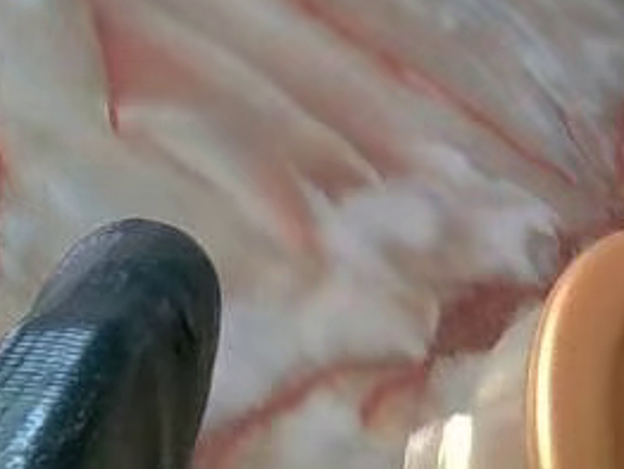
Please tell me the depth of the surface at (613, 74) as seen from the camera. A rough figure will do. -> Approximately 37 centimeters.
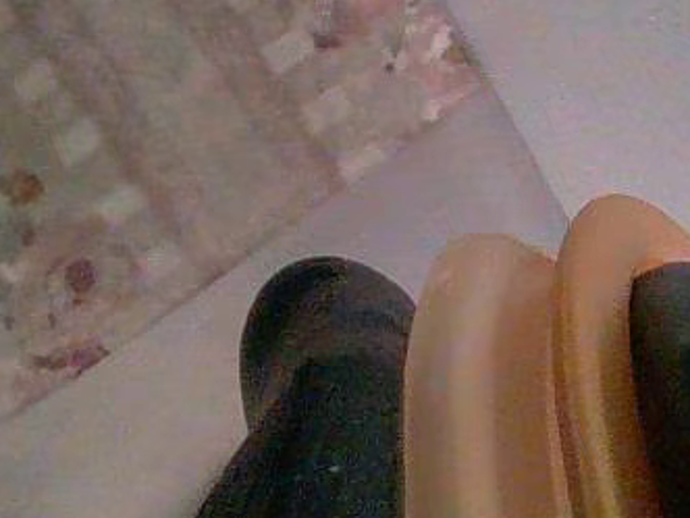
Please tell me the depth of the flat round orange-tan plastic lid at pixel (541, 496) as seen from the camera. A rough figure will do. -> Approximately 6 centimeters.
